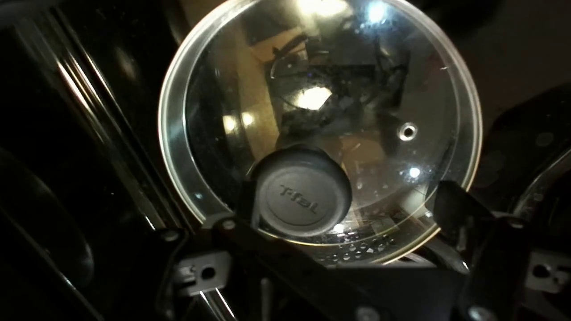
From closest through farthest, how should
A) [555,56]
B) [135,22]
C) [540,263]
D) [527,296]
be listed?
[527,296] < [540,263] < [555,56] < [135,22]

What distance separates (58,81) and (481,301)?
0.273 m

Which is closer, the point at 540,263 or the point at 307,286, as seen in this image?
the point at 307,286

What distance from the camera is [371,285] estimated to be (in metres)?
0.087

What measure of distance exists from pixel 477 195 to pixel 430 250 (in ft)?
0.197

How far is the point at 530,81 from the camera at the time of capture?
20.3 cm

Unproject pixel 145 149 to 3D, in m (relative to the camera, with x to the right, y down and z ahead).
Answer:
(-0.116, -0.010, 0.269)

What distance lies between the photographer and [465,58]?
0.204 meters

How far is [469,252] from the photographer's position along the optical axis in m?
0.129

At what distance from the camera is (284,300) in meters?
0.085

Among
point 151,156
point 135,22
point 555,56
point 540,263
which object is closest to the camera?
point 540,263

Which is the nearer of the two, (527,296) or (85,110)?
(527,296)

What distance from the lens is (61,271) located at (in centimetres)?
21.9

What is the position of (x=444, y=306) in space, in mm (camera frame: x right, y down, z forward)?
(39, 36, 81)

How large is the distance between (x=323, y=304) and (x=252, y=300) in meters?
0.034

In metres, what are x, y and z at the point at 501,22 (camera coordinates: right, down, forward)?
(0.125, -0.082, 0.191)

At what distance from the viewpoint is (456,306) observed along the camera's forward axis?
76mm

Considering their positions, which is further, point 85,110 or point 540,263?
point 85,110

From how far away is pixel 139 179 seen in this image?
0.885 ft

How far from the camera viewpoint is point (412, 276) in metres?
0.092

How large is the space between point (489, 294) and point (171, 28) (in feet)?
0.750

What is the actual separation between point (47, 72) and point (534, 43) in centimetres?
31.4

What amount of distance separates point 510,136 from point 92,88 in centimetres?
29.7
